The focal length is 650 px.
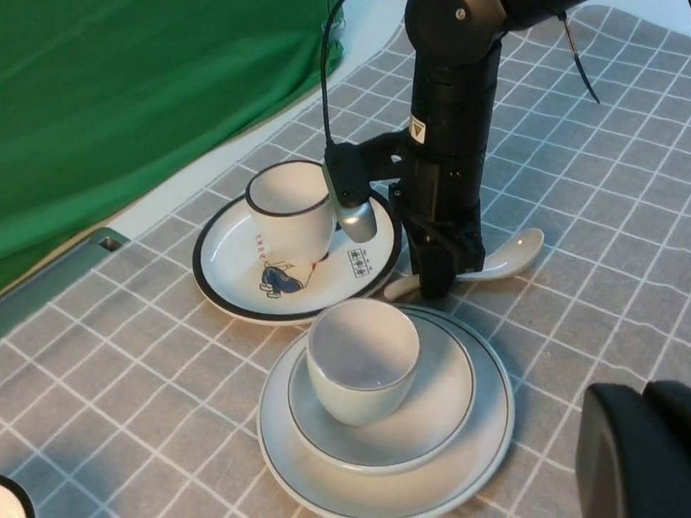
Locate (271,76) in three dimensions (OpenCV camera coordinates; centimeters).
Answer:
(-9.0, -22.2, 80.1)

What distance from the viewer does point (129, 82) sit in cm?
66.0

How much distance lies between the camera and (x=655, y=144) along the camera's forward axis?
2.201 ft

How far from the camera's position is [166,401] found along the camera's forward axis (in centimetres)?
51.2

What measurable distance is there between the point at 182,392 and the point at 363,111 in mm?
415

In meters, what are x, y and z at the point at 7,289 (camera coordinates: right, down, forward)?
(-0.314, 0.029, 0.626)

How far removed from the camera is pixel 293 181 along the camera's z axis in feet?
1.874

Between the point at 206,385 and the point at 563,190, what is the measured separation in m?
0.384

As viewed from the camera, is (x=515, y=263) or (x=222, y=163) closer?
(x=515, y=263)

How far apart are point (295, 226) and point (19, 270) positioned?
0.284 m

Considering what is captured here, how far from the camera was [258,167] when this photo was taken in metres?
0.724

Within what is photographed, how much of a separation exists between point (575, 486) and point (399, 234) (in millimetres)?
259

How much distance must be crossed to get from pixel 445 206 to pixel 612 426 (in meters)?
0.381

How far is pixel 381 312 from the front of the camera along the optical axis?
43.5cm

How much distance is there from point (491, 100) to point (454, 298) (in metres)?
0.185

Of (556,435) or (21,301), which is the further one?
(21,301)

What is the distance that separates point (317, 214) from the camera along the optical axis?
53.6 centimetres

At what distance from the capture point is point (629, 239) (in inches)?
22.69

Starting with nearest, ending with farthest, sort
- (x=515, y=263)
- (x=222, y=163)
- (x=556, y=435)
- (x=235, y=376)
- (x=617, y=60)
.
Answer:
1. (x=556, y=435)
2. (x=235, y=376)
3. (x=515, y=263)
4. (x=222, y=163)
5. (x=617, y=60)

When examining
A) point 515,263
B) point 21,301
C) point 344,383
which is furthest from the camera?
point 21,301

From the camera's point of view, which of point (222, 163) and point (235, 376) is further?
point (222, 163)

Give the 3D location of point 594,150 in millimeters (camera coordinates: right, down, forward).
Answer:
(262, -115, 675)

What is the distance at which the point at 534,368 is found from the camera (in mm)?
491
